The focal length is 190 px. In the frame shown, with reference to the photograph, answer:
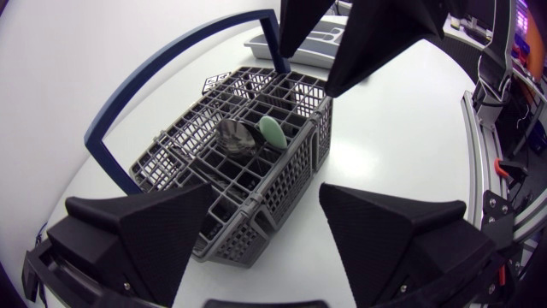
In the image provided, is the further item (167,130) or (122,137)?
(122,137)

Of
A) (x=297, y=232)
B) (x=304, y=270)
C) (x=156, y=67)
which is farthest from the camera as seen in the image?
(x=297, y=232)

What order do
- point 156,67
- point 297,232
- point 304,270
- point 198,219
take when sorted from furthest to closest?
point 297,232 > point 304,270 > point 156,67 > point 198,219

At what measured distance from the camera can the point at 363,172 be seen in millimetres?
251

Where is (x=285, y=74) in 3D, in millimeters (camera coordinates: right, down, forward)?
(25, -81, 233)

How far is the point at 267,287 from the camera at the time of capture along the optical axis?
0.180m

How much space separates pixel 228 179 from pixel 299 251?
0.135 meters

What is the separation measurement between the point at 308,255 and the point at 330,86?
0.631 feet

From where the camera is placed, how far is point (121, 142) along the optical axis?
436mm

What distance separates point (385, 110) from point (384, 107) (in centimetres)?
1.0

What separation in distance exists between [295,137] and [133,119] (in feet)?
1.796

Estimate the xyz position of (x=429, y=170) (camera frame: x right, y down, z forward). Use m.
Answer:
(0.257, 0.049, 0.220)

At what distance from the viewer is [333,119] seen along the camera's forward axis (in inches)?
13.02

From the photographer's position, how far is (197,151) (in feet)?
0.580

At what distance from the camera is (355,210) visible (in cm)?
6.8

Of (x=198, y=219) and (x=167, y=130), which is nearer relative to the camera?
(x=198, y=219)

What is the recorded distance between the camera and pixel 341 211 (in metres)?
0.082

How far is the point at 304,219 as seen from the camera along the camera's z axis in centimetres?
22.9

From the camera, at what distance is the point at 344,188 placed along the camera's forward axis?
0.086 meters

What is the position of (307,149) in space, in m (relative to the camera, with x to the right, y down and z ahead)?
(0.043, 0.010, 0.196)

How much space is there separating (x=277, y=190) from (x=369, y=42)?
0.138 meters

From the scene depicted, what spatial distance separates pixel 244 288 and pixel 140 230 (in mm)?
206

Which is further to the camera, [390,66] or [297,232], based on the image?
[390,66]
